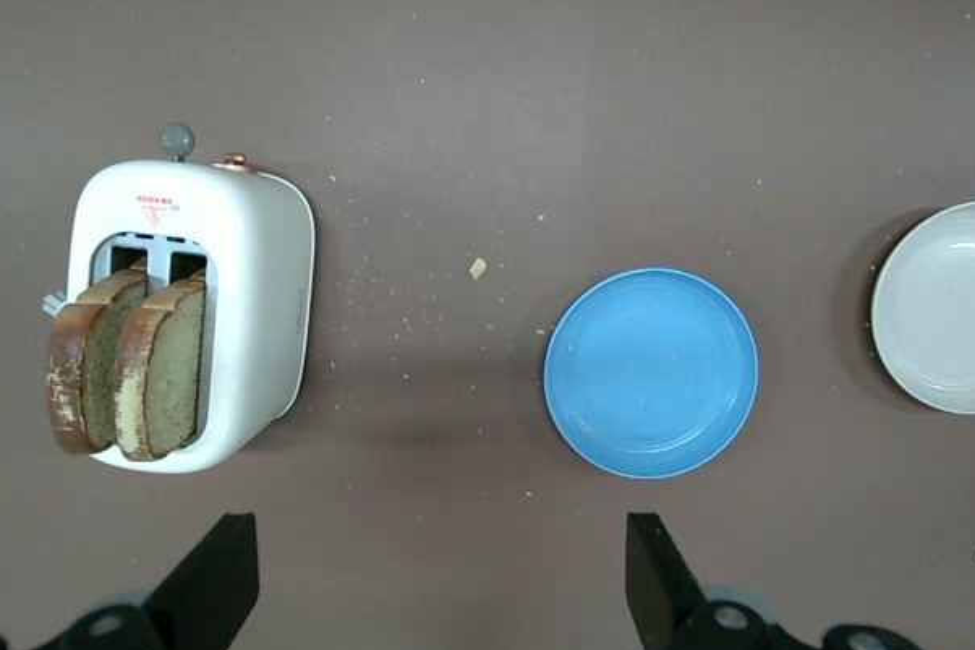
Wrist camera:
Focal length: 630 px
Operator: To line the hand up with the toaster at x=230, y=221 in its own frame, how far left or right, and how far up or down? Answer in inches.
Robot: Move 6.4 in to the left and 3.4 in up.
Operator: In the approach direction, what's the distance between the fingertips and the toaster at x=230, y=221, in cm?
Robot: 27.3 cm more.
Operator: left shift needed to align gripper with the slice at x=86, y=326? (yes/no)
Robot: yes
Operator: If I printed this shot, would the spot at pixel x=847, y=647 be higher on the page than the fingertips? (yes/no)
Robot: No.
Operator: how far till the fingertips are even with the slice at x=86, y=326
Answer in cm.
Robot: 20.4 cm more.
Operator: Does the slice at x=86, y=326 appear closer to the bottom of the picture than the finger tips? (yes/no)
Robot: No.
